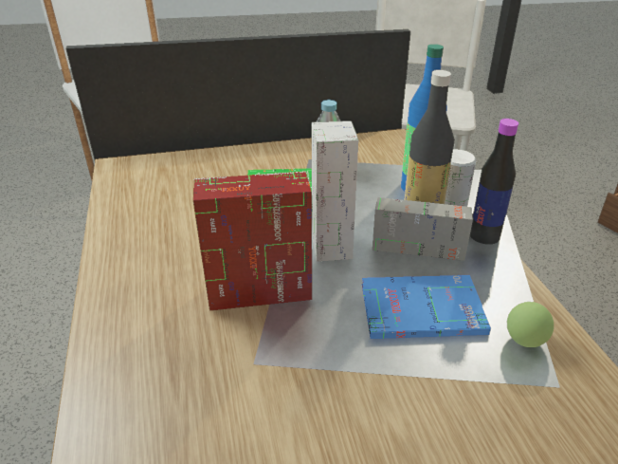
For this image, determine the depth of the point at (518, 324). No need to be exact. 77 centimetres
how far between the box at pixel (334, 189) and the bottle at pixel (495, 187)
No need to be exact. 29 centimetres
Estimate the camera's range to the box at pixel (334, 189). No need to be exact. 89 centimetres
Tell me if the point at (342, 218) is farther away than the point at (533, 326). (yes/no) Yes
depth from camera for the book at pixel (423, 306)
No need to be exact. 85 centimetres
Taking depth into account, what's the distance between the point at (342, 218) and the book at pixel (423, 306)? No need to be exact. 20 centimetres
